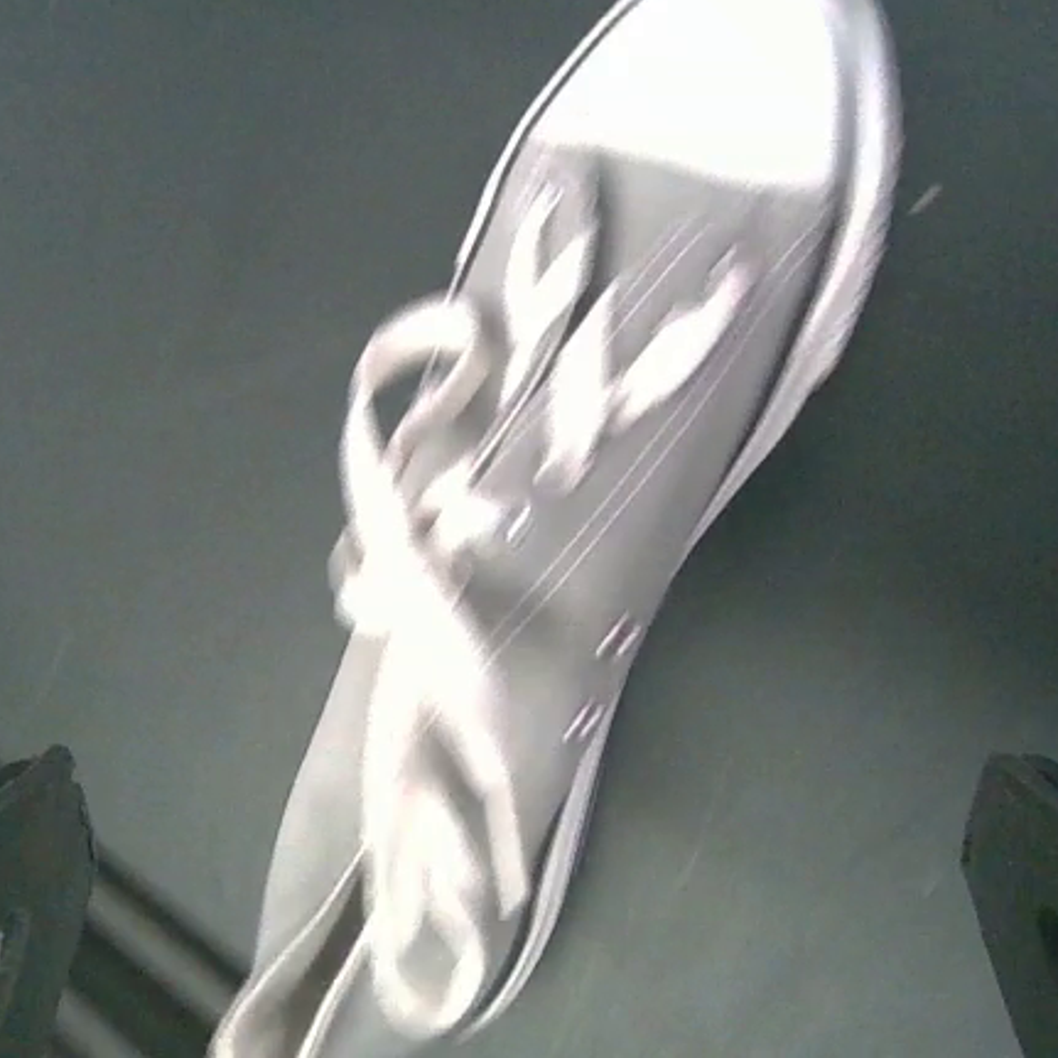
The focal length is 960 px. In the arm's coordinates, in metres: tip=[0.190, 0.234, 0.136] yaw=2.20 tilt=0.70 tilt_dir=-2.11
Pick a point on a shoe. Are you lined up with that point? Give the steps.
Shoe: at (666, 266)
Going straight down, the gripper lands at: (710, 716)
Error right in the image ≈ 0.002 m
Error up in the image ≈ 0.090 m
Image right, in the arm's axes = (cos(yaw), sin(yaw)) = (cos(2.20), sin(2.20)) = (-0.589, 0.808)
Image up, in the arm's axes = (-sin(yaw), cos(yaw)) = (-0.808, -0.589)
Move = error right × image right + error up × image up = 0.002 × (-0.589, 0.808) + 0.090 × (-0.808, -0.589) = (-0.074, -0.051) m
Target = tip + move = (0.190, 0.234) + (-0.074, -0.051) = (0.116, 0.183) m
Distance to move = √((-0.074)² + (-0.051)²) = 0.090 m
Lined up (within 0.02 m)? 0.090 ≥ 0.02, so no
